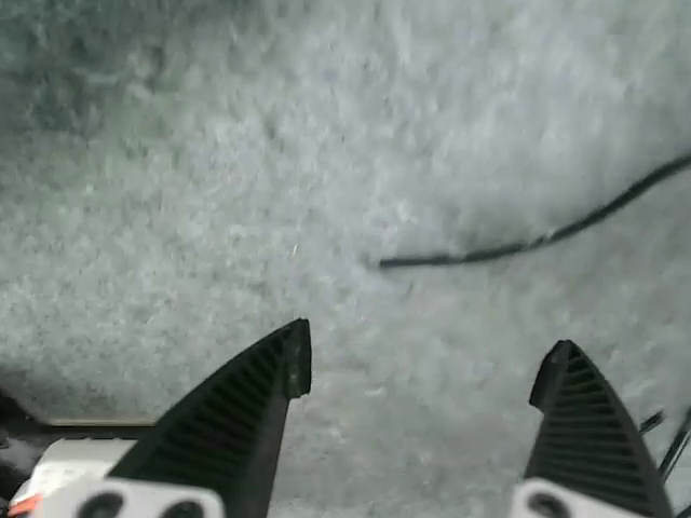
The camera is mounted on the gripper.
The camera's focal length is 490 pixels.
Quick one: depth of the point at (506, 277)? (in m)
0.208 metres
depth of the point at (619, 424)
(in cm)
9.1 centimetres
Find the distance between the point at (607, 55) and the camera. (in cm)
16.8 centimetres
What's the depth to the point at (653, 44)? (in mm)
167 millimetres
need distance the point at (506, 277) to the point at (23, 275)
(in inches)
8.2 inches
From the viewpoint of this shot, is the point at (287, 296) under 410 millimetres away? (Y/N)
Y
